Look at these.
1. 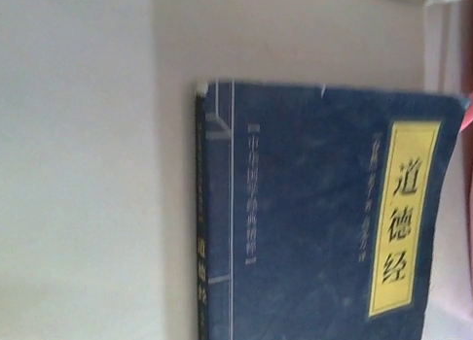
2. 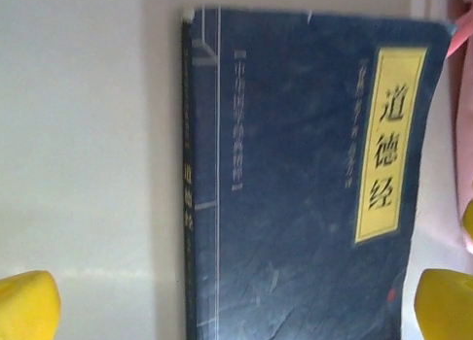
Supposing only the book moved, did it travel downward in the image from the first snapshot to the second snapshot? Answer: no
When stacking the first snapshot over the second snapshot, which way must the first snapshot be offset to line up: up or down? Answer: up
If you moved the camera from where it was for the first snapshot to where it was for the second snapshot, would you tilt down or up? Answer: down
